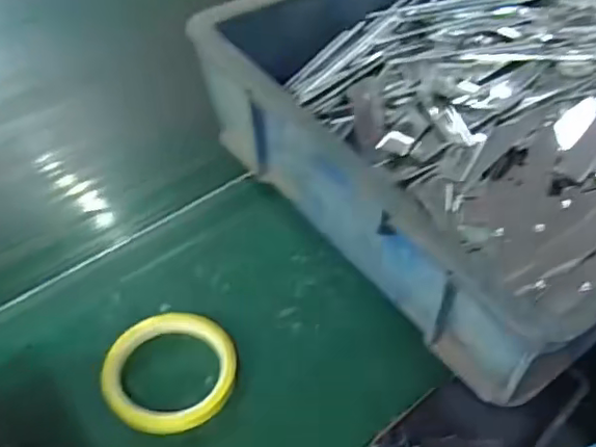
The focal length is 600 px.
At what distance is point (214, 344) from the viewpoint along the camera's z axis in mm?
481

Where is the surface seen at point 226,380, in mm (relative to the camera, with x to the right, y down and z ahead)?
(-52, 122, 464)

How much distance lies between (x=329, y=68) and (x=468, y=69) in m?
0.135

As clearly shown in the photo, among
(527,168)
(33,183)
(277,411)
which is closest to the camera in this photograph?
(277,411)

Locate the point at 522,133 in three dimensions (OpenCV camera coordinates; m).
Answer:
(0.207, -0.082, 0.541)

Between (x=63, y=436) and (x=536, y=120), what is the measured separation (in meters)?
0.470

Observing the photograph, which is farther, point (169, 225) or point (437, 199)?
point (169, 225)

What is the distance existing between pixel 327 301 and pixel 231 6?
264 millimetres

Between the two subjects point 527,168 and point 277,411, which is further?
point 527,168

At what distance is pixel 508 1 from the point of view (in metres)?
0.653

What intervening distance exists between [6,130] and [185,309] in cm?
100.6

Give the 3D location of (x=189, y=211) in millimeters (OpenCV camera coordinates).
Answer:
(-95, -7, 585)

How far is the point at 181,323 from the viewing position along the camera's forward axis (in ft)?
1.607

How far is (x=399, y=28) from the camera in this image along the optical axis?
0.640 metres

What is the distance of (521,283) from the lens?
1.555 feet

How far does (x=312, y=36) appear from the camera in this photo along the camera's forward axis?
25.77 inches

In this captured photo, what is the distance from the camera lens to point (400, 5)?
663 millimetres

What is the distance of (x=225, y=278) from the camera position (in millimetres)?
531

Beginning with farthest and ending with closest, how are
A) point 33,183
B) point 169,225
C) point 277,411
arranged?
point 33,183 → point 169,225 → point 277,411

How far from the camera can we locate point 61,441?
0.441 m

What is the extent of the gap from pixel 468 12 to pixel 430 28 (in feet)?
0.148

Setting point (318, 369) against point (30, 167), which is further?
point (30, 167)

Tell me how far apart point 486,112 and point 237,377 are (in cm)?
32.4
